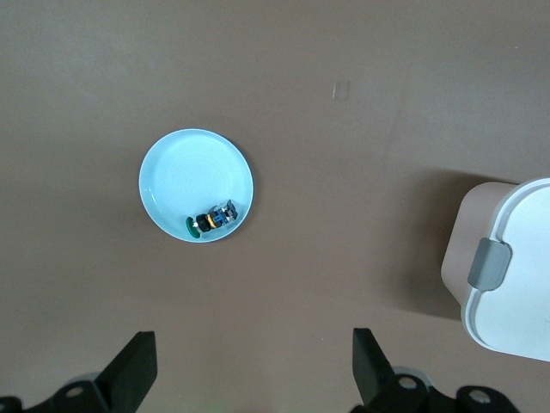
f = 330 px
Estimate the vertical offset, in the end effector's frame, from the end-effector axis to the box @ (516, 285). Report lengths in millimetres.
Move 52 mm down.

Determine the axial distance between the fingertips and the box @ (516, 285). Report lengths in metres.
Roughly 0.242 m.

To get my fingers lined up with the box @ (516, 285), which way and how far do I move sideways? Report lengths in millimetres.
Something like 306 mm to the right.

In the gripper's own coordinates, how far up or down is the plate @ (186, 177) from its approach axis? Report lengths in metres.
Shift 0.082 m up.

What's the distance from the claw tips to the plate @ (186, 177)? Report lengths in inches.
Roughly 16.6 in.

